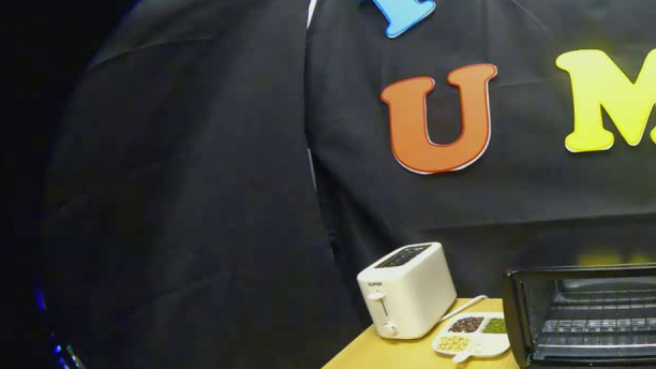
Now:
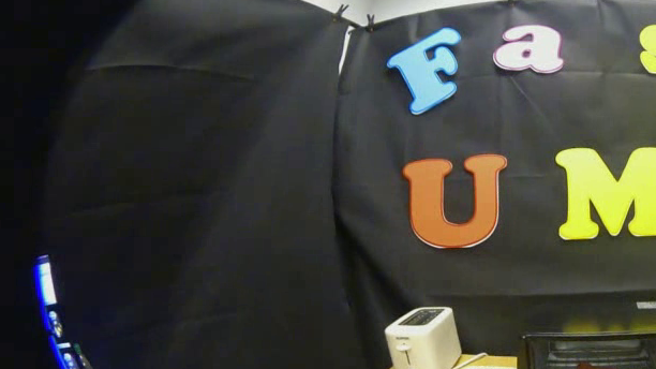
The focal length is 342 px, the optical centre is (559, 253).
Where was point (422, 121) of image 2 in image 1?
[400, 44]
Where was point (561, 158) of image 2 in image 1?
[562, 61]
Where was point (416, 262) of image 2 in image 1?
[400, 193]
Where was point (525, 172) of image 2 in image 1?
[520, 79]
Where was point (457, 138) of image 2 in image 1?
[439, 54]
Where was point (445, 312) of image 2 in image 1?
[431, 249]
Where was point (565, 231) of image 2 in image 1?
[573, 142]
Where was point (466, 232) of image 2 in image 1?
[455, 152]
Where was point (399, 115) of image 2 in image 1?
[374, 42]
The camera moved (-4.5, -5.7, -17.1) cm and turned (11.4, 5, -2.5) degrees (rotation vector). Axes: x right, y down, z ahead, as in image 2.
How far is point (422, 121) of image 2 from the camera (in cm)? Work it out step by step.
In image 1: (400, 44)
Lens distortion: too large to triangulate
Estimated depth ≈ 94.7 cm
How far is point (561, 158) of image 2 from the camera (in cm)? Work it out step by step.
In image 1: (562, 61)
Lens distortion: too large to triangulate
Estimated depth ≈ 97.0 cm
